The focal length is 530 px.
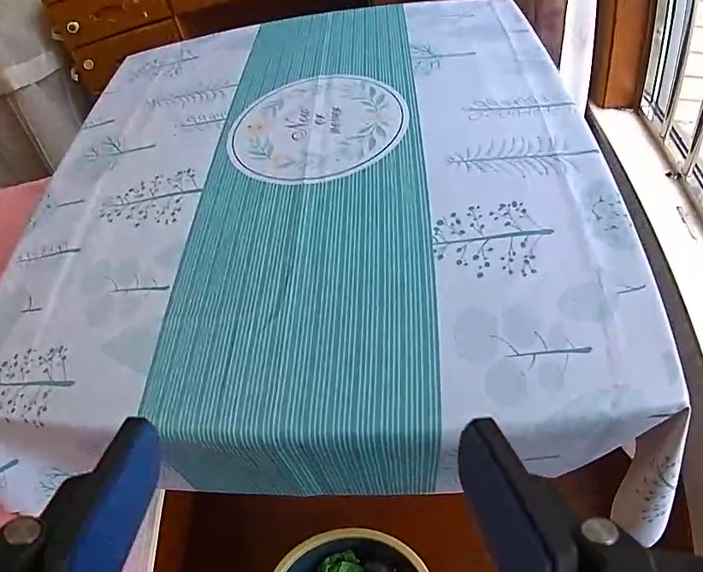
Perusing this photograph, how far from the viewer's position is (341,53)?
2.171 feet

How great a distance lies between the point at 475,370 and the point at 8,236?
79.8 cm

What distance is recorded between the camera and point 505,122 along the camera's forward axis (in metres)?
0.53

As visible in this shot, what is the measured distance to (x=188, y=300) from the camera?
441mm

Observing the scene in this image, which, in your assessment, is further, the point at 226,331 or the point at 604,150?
the point at 604,150

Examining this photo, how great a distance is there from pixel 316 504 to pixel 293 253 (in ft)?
2.17

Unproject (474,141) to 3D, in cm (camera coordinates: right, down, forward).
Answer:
(12.7, -14.7, 51.2)

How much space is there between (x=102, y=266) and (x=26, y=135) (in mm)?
1160

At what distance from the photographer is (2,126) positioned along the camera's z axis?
1260 millimetres

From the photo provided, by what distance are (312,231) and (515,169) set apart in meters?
0.20

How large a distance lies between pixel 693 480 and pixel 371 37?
0.89m

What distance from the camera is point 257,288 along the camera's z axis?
439 millimetres

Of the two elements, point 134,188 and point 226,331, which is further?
point 134,188

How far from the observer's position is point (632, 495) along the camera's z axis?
16.14 inches

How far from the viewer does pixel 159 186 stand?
1.791ft

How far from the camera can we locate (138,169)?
575 mm

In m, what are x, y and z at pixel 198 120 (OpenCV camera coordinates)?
(-0.190, -0.209, 0.615)

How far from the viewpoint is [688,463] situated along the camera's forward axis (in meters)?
0.74

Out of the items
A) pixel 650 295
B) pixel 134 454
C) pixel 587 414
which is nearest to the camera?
pixel 134 454

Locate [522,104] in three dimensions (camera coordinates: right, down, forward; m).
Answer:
(0.195, -0.202, 0.541)

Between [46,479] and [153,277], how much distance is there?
0.853 ft

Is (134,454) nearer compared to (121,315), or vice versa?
(134,454)

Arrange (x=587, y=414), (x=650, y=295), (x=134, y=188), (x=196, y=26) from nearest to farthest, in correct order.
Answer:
(x=587, y=414) < (x=650, y=295) < (x=134, y=188) < (x=196, y=26)
